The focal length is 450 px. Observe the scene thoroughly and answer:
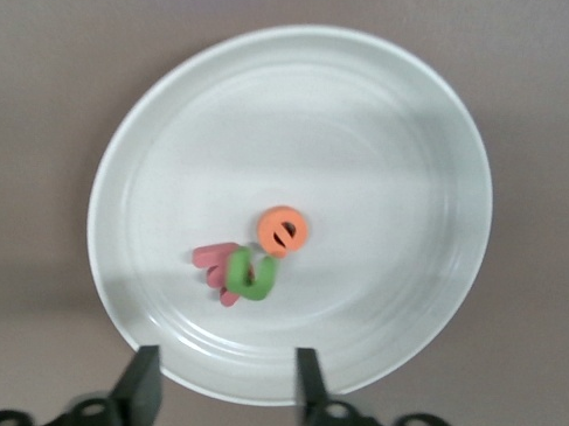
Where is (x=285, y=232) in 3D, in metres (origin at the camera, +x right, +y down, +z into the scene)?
(0.000, 0.010, 0.233)

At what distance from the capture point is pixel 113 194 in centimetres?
20.2

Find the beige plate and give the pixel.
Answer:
[351, 113]

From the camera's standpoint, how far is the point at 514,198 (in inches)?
10.38

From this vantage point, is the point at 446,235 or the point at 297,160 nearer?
the point at 297,160

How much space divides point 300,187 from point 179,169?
2.44 inches

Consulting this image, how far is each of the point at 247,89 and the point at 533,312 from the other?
23.1 cm

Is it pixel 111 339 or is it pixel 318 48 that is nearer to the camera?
pixel 318 48

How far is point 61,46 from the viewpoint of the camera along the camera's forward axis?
0.631 feet

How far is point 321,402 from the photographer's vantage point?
12.2 cm

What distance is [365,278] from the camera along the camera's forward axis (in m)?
0.259

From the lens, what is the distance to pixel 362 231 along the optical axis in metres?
0.249

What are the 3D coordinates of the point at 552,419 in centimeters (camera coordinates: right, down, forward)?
(19.2, 14.9, 33.5)

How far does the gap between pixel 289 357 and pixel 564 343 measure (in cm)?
19.0

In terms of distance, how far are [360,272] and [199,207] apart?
0.322 ft

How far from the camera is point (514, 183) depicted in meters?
0.260

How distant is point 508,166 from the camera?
255 millimetres

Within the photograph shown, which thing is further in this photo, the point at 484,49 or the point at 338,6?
the point at 484,49
